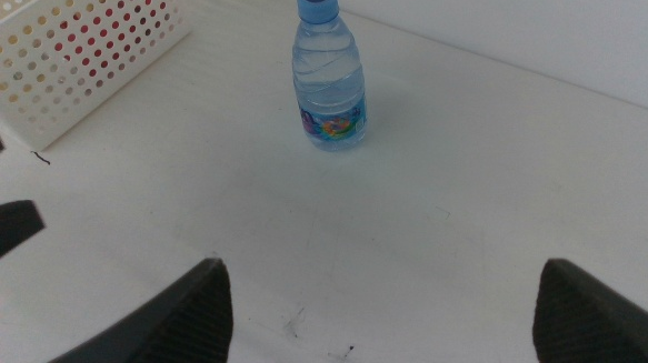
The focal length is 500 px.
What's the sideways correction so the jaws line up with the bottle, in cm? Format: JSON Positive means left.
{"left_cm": 2.9}

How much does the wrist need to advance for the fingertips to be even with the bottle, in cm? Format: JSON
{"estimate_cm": 33.1}

